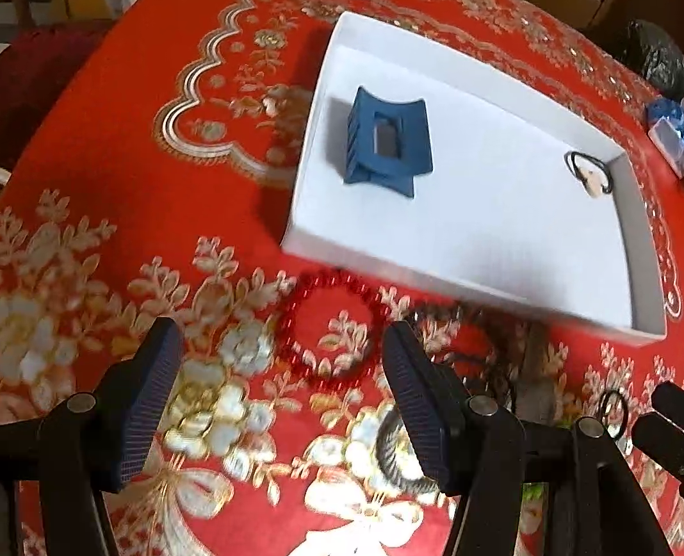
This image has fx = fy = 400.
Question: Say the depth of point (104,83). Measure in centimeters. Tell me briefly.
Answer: Relative to the camera, point (104,83) sits at a depth of 21.4 centimeters.

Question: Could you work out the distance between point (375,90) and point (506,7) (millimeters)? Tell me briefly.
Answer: The 3D distance between point (375,90) and point (506,7) comes to 384 millimeters.

